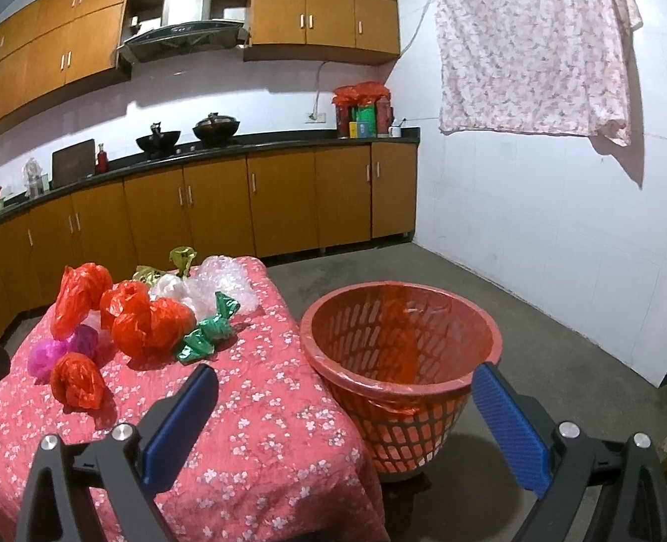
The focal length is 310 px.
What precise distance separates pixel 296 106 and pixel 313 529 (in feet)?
8.02

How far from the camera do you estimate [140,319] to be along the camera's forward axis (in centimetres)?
32.1

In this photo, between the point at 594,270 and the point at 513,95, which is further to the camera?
the point at 513,95

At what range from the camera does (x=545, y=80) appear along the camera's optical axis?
0.95m

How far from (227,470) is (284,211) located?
172.2cm

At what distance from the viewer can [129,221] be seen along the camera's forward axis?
1.50 meters

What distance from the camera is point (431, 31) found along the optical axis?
1508 mm

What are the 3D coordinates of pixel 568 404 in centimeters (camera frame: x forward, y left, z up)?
(72.5, -77.6, -43.8)

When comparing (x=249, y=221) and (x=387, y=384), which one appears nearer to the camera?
(x=387, y=384)

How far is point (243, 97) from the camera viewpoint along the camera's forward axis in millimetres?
1954

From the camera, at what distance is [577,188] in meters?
0.96

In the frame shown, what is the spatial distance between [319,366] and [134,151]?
227.3 cm

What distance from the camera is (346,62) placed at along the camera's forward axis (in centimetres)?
208.2

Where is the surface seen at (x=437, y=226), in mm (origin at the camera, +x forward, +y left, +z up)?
(1957, -695, 301)

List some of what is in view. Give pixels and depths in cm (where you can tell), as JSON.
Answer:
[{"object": "red mesh basket", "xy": [401, 328]}, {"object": "flowered cloth", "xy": [533, 52], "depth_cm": 94.0}]

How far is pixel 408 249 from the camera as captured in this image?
2.15m

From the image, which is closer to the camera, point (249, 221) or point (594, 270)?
point (594, 270)

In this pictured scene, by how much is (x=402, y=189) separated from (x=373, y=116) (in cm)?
62.7
